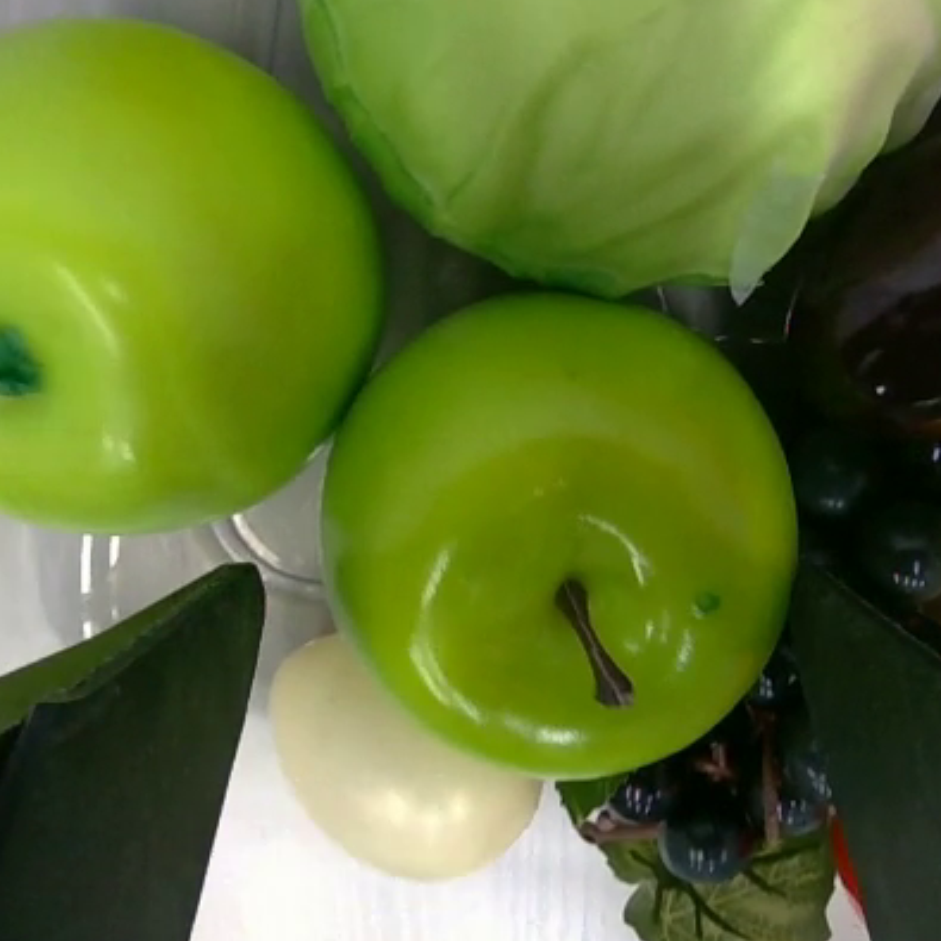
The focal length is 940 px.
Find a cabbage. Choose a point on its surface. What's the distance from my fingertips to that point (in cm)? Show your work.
Where the fingertips would meet: pixel (522, 589), depth ~ 14.9 cm
Cabbage: pixel (620, 77), depth ~ 10.8 cm
Ahead = object depth - fingertip depth = 10.8 - 14.9 = -4.1 cm
Right of the fingertips ~ 1.2 cm
Down from the fingertips ~ -6.5 cm
Straight-line distance = sqrt(ahead**2 + right**2 + down**2) = sqrt((-4.1)**2 + 1.2**2 + (-6.5)**2) = 7.8 cm
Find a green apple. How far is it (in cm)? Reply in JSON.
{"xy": [561, 530], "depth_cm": 12.4}
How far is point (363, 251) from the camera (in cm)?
14.2
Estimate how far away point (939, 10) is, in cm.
11.6
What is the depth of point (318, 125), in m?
0.14
